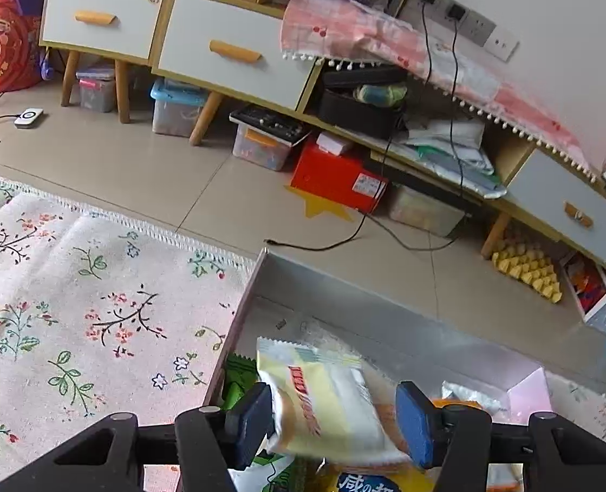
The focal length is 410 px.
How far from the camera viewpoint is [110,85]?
93.3cm

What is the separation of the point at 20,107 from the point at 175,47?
1.698 feet

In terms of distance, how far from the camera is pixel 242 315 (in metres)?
0.227

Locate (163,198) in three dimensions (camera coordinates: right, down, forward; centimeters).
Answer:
(-30.0, -10.8, 83.3)

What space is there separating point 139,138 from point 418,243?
77.4cm

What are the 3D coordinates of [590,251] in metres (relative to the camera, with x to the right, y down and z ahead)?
(0.828, -0.010, 0.959)

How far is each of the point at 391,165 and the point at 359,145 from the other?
9.5 cm

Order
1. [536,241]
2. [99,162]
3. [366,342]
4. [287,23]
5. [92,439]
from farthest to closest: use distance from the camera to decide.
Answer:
[536,241], [99,162], [287,23], [366,342], [92,439]

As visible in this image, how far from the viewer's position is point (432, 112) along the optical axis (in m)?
0.936

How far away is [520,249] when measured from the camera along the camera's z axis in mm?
1141

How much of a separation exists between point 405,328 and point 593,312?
1.163 meters

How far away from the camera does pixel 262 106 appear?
945 mm

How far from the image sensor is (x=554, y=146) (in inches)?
31.94

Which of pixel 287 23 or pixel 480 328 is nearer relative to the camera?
pixel 287 23

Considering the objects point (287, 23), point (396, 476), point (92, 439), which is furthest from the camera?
point (287, 23)

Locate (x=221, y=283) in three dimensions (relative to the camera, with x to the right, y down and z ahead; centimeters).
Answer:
(-5.9, 2.6, 28.5)

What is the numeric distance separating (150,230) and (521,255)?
1145 mm

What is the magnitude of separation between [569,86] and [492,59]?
0.258 m

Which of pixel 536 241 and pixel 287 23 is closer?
pixel 287 23

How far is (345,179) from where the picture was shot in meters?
0.972

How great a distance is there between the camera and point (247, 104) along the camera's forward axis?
94.5 cm

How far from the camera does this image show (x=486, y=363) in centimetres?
29.2
